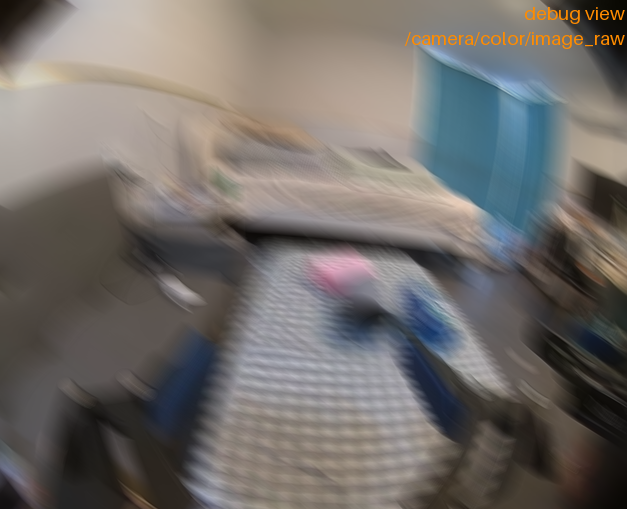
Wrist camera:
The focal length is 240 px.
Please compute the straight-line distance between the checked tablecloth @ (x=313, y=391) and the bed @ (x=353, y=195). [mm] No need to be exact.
1382 millimeters

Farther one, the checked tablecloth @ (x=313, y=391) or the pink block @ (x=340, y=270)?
the pink block

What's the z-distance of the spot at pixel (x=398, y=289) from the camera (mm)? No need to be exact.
476 millimeters

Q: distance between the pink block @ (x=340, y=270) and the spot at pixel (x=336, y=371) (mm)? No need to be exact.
199 millimeters

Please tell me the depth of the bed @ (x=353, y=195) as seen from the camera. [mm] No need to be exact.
1460 millimeters

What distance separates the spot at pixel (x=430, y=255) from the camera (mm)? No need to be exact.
1905 millimeters

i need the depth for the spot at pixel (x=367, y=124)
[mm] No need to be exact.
2501 millimeters

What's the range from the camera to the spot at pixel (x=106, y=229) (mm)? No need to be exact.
676 millimeters

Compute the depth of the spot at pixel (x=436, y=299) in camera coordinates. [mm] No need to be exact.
327 millimeters

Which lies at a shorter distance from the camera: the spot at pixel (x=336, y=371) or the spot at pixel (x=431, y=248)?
the spot at pixel (x=336, y=371)

